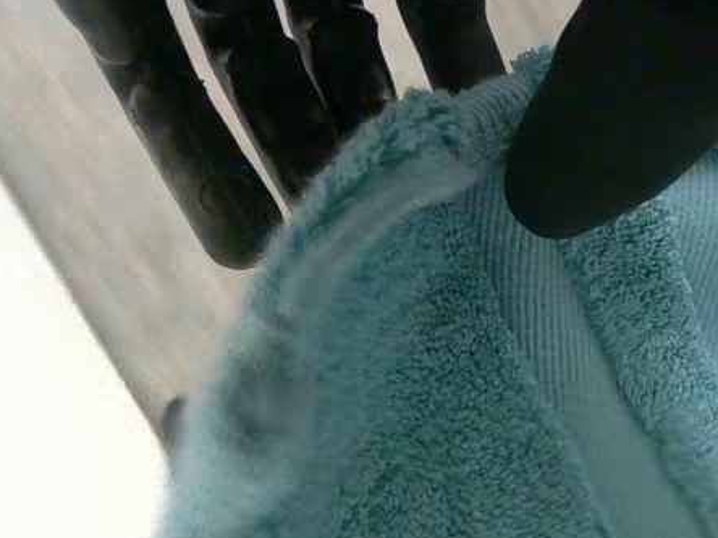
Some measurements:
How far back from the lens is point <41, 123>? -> About 69.1 cm.
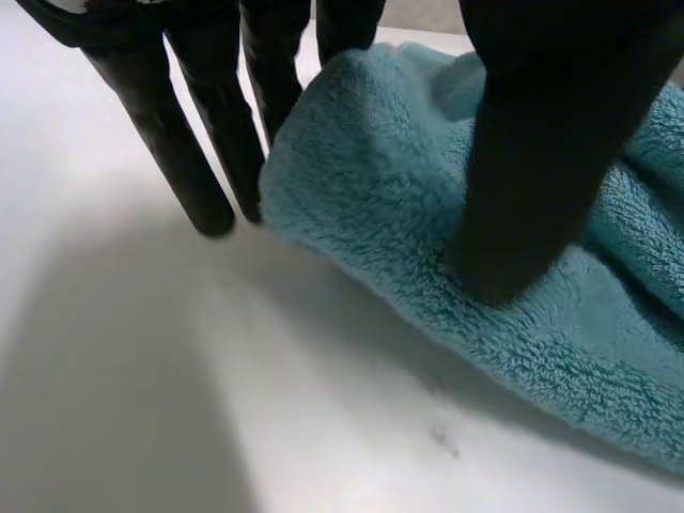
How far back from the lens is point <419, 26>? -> About 78.6 cm.
